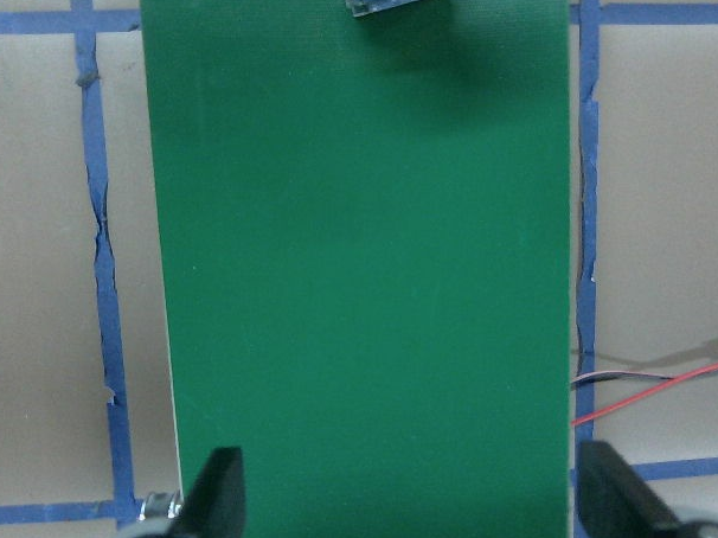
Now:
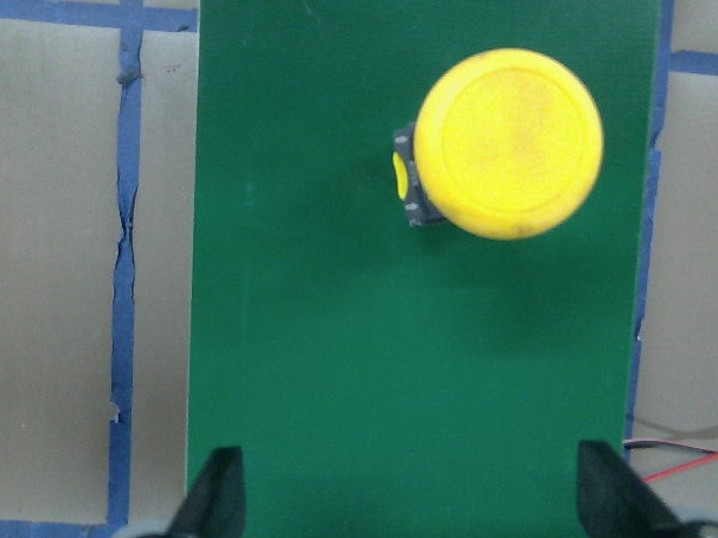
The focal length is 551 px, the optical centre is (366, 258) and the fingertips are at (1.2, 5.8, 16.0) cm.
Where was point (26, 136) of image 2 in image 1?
out of view
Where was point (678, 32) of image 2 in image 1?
out of view
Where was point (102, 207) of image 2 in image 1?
[76, 205]
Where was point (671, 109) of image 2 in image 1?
[604, 60]
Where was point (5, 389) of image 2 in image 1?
[4, 381]
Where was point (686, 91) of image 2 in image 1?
[618, 42]
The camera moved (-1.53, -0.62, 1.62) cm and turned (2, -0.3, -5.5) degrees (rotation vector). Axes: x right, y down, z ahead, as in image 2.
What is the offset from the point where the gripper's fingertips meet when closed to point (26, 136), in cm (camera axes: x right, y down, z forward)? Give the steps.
Same point in image 1: out of view, so can't triangulate
Depth ≈ 24.2 cm
Right of the camera = (x − centre x) × depth ÷ focal length = (26 − 366) × 24.2 ÷ 551 = -14.9 cm
Down from the camera = (y − centre y) × depth ÷ focal length = (136 − 258) × 24.2 ÷ 551 = -5.4 cm
From the fingertips = (right, down, depth) − fingertips = (-14.9, -5.4, 24.2) − (1.2, 5.8, 16.0) = (-16.1, -11.2, 8.2) cm
Between the fingers? no
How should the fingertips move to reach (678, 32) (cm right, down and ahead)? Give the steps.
Same point in image 1: out of view, so can't triangulate
Depth ≈ 25.0 cm
Right of the camera = (x − centre x) × depth ÷ focal length = (678 − 366) × 25.0 ÷ 551 = 14.2 cm
Down from the camera = (y − centre y) × depth ÷ focal length = (32 − 258) × 25.0 ÷ 551 = -10.3 cm
From the fingertips = (right, down, depth) − fingertips = (14.2, -10.3, 25.0) − (1.2, 5.8, 16.0) = (13.0, -16.1, 9.0) cm
Between the fingers? no
